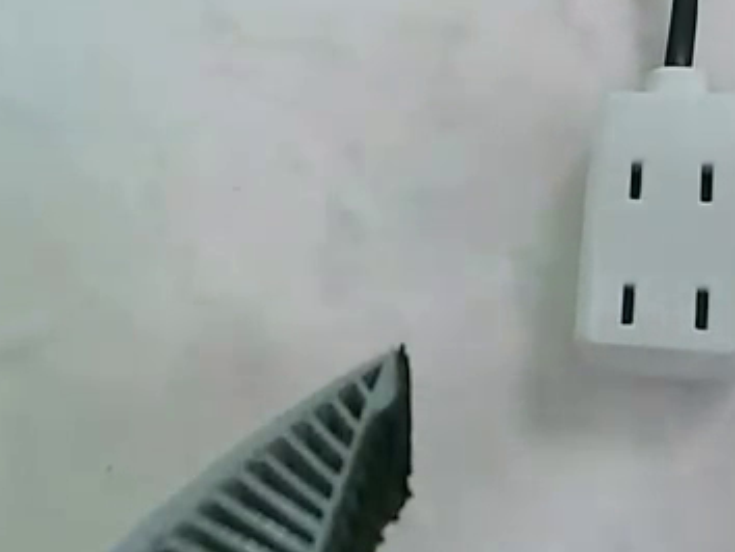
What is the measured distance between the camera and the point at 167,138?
0.209 m

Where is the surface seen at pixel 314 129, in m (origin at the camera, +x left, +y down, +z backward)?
(0.011, -0.031, -0.198)

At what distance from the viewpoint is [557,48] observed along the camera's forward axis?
185 millimetres

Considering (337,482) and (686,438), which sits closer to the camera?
(337,482)

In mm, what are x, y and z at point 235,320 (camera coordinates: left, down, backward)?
(26, 9, -194)

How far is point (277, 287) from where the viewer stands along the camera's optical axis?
193 mm

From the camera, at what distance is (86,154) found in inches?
8.46

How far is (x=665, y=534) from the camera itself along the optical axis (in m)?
0.160

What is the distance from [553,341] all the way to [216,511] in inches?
3.67

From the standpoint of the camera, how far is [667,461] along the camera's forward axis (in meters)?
0.163

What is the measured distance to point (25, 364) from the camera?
207 mm

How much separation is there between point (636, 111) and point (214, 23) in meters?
0.101

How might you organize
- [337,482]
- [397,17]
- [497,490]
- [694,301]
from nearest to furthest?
[337,482] < [694,301] < [497,490] < [397,17]

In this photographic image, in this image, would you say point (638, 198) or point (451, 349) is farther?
point (451, 349)

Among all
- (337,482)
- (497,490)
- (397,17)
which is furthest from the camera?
(397,17)

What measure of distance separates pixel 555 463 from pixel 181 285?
8.5 cm

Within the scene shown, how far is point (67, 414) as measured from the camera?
202 mm

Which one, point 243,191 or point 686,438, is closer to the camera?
point 686,438

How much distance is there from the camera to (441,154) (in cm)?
18.8

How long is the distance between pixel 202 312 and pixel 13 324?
4.4 centimetres

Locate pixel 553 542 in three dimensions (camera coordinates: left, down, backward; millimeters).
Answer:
(-33, 47, -166)

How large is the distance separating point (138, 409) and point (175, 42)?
0.081m

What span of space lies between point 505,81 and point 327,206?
45mm
